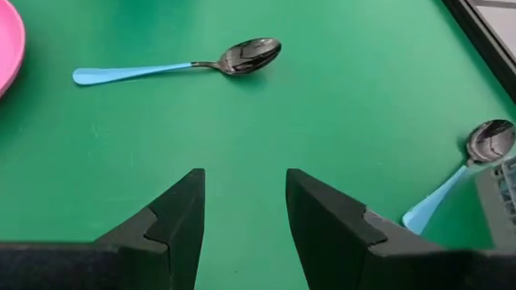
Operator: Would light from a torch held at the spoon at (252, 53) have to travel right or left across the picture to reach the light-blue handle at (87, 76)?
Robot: left
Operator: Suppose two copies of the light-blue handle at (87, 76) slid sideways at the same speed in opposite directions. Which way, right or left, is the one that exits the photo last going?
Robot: right
